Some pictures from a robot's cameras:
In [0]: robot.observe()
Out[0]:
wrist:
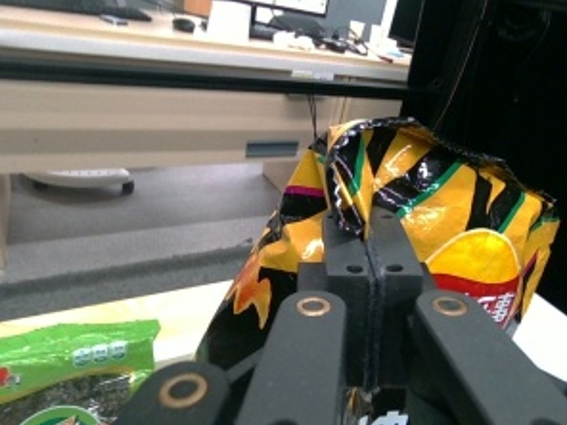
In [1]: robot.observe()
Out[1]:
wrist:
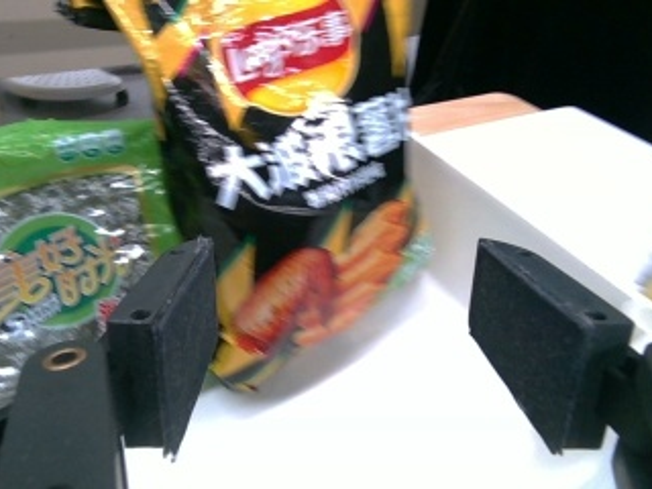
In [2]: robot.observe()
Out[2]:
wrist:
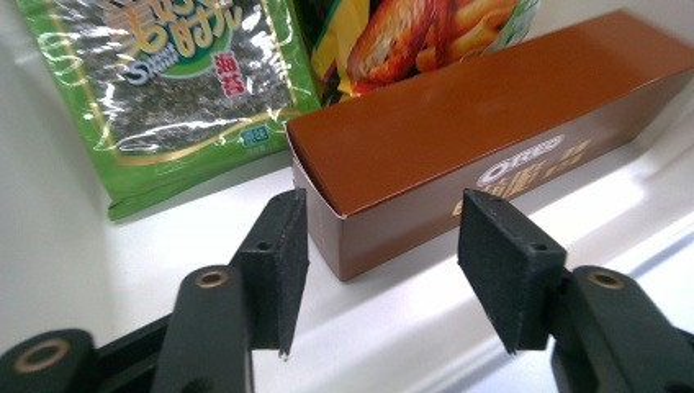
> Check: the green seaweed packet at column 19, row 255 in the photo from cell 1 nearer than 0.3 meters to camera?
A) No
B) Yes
B)
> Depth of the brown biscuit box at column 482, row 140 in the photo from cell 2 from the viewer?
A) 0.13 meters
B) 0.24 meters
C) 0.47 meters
A)
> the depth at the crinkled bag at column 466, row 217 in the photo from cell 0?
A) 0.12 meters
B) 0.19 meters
A)
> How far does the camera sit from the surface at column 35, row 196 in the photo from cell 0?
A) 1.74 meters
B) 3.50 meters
A)
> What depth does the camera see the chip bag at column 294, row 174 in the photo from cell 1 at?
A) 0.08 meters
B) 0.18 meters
B)
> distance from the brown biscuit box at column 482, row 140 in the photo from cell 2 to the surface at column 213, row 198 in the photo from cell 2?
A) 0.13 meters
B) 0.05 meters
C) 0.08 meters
A)
